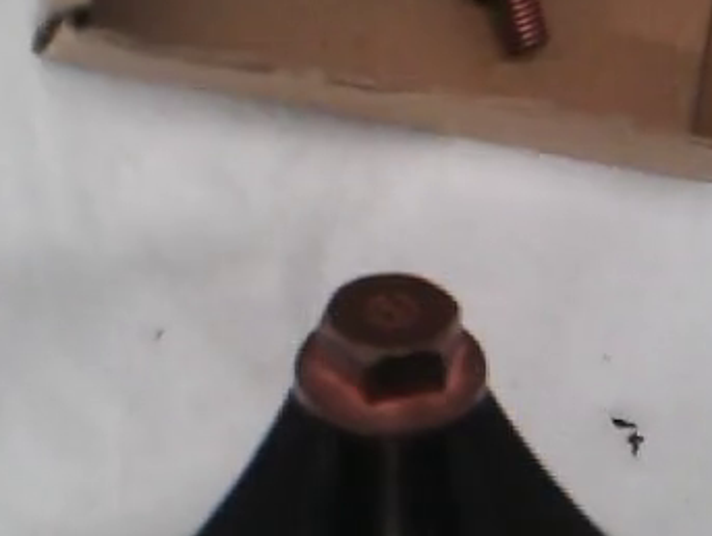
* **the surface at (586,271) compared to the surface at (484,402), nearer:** the surface at (484,402)
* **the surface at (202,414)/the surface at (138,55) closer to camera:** the surface at (138,55)
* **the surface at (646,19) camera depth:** 211 mm
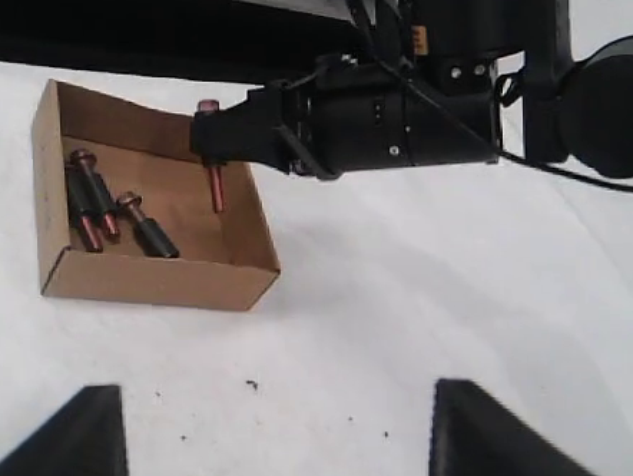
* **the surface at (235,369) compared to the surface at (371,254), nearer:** the surface at (235,369)
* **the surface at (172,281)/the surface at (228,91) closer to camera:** the surface at (172,281)
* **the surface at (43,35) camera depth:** 602 mm
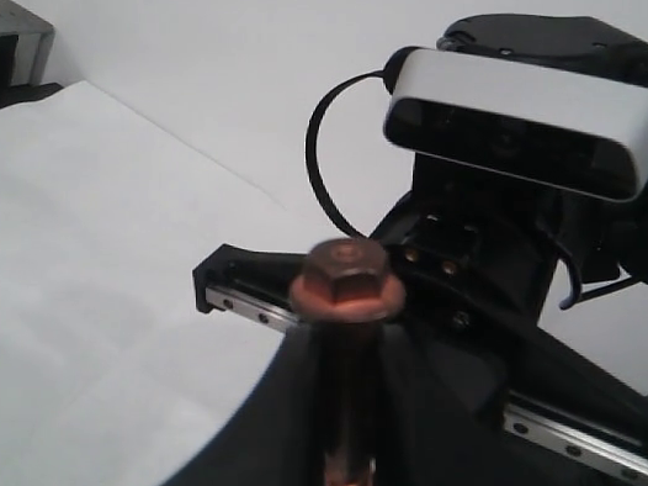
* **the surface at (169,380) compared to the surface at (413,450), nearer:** the surface at (413,450)
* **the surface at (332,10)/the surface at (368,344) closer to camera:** the surface at (368,344)
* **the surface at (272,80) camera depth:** 730 mm
